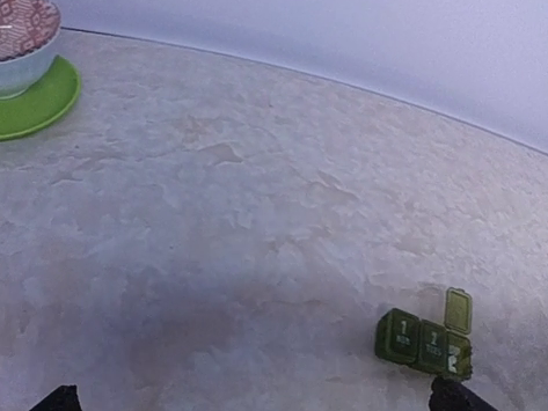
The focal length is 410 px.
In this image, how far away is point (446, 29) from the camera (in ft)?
1.755

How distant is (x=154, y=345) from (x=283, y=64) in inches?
17.56

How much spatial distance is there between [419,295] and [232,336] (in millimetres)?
182

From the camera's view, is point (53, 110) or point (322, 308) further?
point (53, 110)

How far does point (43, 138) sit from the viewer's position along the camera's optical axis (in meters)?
0.329

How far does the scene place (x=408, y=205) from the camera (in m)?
0.434

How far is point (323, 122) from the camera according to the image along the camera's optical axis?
48.2 centimetres

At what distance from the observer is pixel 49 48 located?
31.4 centimetres

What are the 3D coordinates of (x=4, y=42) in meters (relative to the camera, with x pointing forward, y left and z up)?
(0.340, 0.280, 0.173)

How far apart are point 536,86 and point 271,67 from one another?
19.22 inches

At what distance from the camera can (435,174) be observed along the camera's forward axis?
0.493 m

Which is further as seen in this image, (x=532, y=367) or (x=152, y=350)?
(x=532, y=367)

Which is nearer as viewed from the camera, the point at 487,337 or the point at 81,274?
the point at 81,274

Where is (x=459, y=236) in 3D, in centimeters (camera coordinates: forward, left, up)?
(43.0, -20.9, -3.5)

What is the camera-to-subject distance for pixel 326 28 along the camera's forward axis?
53.1 centimetres

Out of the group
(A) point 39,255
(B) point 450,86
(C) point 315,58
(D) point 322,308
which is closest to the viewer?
(A) point 39,255

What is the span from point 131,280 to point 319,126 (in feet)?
0.947

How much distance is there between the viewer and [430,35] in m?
0.542

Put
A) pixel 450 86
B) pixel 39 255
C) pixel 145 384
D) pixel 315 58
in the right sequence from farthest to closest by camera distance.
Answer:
pixel 450 86 → pixel 315 58 → pixel 39 255 → pixel 145 384

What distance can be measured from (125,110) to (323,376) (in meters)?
0.306

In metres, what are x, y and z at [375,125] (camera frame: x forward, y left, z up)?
(0.519, -0.134, 0.104)

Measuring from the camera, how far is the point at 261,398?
0.825 ft

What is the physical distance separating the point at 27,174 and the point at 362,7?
0.459m
